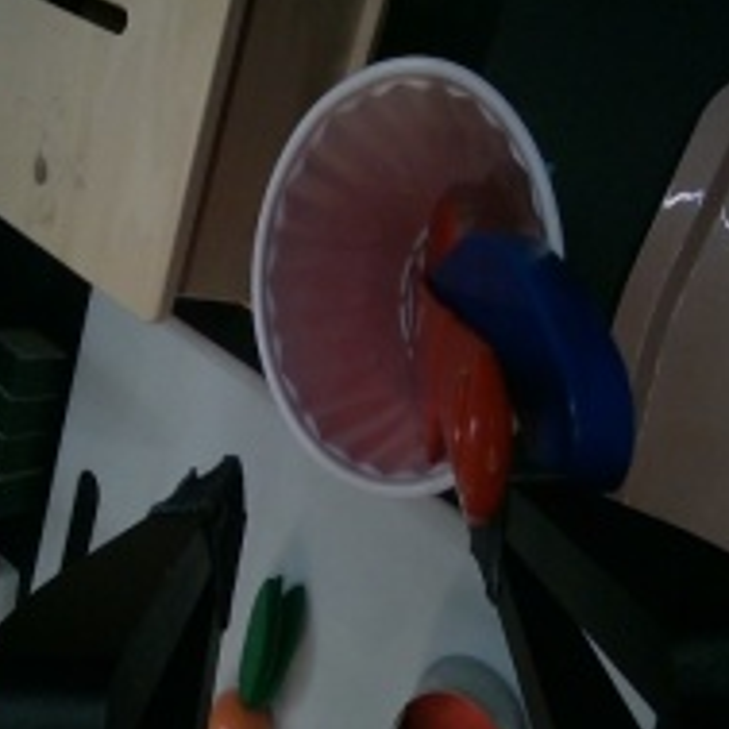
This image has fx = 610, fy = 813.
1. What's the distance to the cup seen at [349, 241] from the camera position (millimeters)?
249 millimeters
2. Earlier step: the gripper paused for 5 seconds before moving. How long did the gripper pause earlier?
The gripper paused for 5 seconds.
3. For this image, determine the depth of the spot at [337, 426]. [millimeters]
223 millimeters
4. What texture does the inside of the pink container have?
Ridged, with radiating flutes
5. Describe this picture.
In a dim scene, dark gripper fingers are by a pink bowl-like container with a red and blue object at its opening, above a pale surface with a toy-like carrot and near some wooden pieces.
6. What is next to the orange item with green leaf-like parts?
A round reddish-orange item with a grey rim is to its right, on the same pale surface.
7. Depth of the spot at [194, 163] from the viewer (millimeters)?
225 millimeters
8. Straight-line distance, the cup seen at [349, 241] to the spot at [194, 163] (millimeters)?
65 millimeters
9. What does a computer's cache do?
It keeps frequently used data close at hand so it can be accessed faster.
